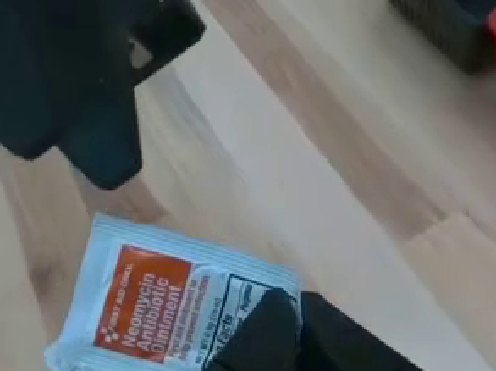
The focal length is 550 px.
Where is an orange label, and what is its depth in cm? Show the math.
Location: (141, 312)
Edges: (128, 355), (157, 252)
Apparent size = sqrt((157 - 128)^2 + (355 - 252)^2) = 107 px
True size ≈ 2.1 cm
Depth = focal length * true size / apparent size = 550 * 2.1 / 107 = 10.8 cm
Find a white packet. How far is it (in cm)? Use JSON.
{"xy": [170, 290], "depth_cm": 11.0}
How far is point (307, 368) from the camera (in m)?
0.09
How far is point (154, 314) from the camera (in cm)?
11.0
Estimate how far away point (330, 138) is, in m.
0.31
